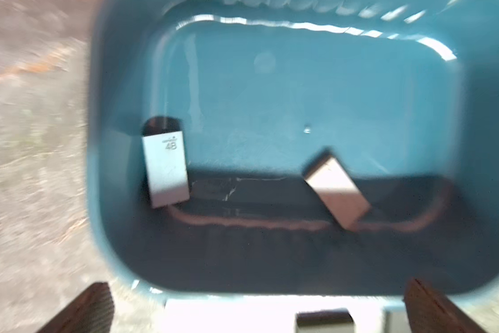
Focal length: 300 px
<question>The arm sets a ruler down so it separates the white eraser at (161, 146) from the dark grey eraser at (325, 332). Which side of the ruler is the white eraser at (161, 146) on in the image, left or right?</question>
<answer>left</answer>
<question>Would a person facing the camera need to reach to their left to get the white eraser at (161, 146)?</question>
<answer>no</answer>
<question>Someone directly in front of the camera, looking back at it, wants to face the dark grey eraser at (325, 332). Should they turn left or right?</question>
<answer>left</answer>
